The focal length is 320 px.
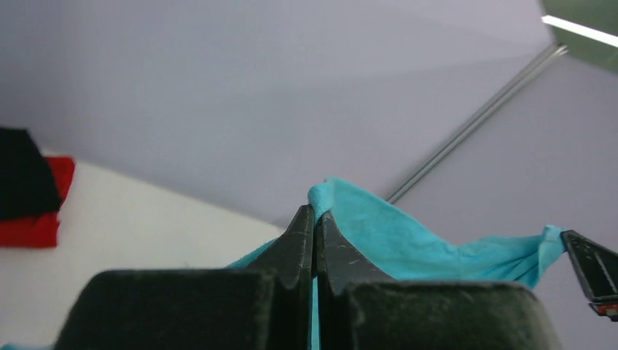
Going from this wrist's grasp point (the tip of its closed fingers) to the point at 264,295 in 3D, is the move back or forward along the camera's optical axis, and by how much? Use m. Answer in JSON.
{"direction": "back", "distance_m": 0.114}

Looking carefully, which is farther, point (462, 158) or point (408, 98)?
point (462, 158)

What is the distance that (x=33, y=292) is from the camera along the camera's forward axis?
17.52 inches

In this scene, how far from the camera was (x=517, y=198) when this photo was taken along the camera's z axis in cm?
85.6

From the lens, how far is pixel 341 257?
87 millimetres

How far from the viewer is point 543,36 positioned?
87.2 centimetres

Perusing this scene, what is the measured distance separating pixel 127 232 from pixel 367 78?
2.081 ft

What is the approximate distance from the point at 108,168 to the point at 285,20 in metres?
0.504

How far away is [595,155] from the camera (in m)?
0.772

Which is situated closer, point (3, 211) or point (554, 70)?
point (3, 211)

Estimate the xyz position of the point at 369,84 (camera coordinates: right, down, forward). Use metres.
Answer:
(0.140, -0.227, 0.793)

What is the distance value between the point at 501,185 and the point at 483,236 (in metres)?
0.155

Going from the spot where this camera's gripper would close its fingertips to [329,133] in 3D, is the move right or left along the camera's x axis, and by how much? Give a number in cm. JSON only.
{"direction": "right", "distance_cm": 4.2}

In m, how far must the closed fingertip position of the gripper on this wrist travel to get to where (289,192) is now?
0.799

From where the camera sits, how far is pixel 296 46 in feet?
2.196

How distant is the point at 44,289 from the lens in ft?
1.498

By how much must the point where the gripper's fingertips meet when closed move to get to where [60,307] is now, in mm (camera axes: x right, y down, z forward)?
(-370, 174, 305)

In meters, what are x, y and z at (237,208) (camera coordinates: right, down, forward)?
(-0.222, 0.098, 0.914)

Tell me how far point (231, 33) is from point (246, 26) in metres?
0.032

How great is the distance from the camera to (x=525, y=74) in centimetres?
92.3

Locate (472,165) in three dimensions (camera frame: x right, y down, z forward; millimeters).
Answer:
(493, -28, 975)

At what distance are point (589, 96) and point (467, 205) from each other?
41.8 cm

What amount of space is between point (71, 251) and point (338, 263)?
610 mm

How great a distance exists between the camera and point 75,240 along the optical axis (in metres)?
0.537

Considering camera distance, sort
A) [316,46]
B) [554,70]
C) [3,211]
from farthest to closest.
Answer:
[554,70] → [316,46] → [3,211]

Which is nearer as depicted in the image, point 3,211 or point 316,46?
point 3,211

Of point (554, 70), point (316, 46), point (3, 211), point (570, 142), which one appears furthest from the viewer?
point (554, 70)
